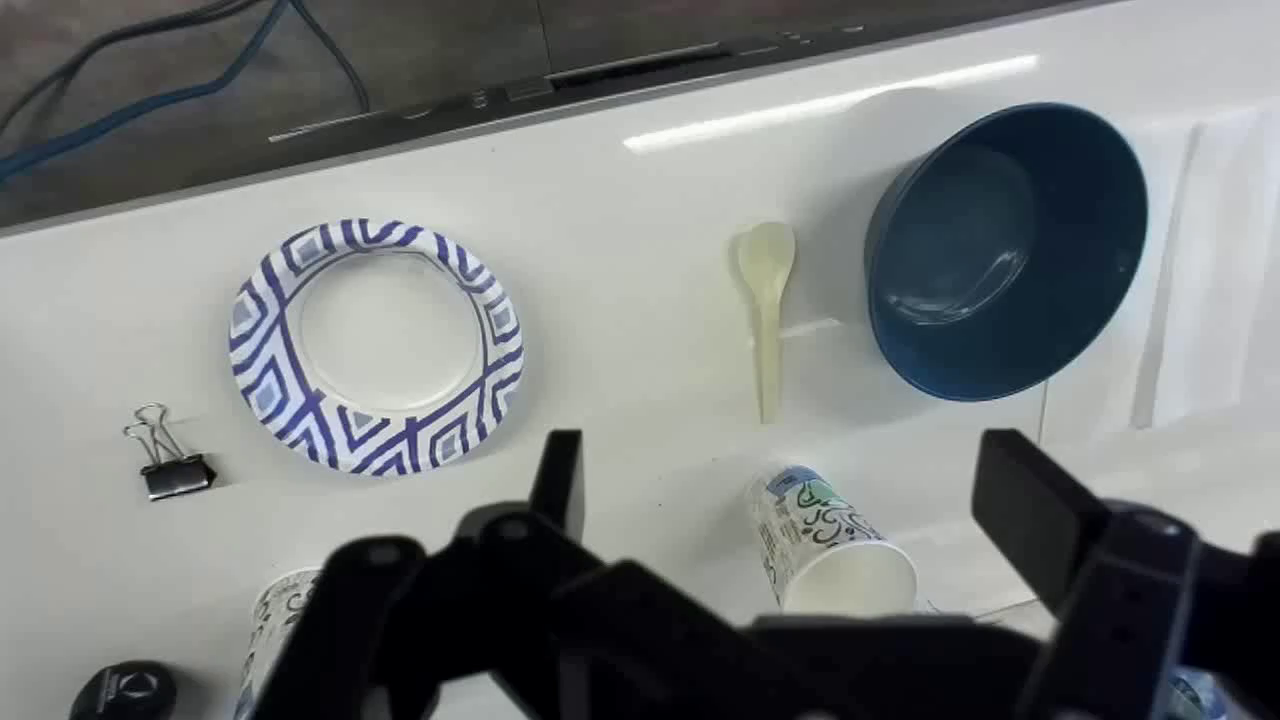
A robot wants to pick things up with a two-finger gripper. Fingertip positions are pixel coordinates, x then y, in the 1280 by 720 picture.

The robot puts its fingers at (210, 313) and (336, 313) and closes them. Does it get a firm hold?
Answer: Yes

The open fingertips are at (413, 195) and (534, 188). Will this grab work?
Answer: No

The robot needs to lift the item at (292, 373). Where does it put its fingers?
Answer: [[417, 373], [449, 475]]

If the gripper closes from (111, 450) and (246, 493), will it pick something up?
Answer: Yes

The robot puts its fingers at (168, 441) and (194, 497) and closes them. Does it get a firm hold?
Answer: Yes

